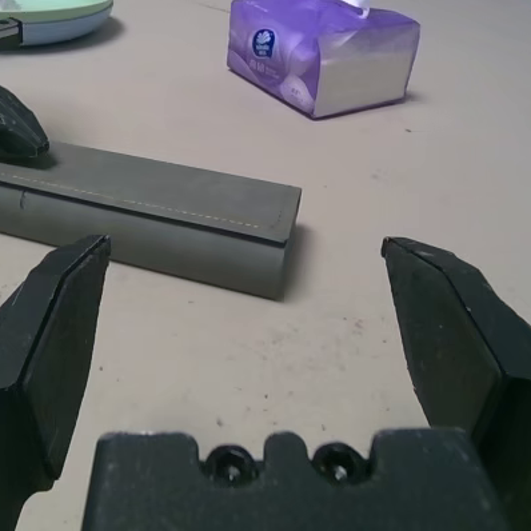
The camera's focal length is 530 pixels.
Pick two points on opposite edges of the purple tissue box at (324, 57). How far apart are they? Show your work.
Actual size ~ 14.4 cm
Opposite edges: (230, 34), (409, 78)
Size in pixels = sqrt((409 - 230)**2 + (78 - 34)**2) = 184 px
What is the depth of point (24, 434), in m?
0.080
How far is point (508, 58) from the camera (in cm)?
55.8
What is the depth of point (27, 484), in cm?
8.4
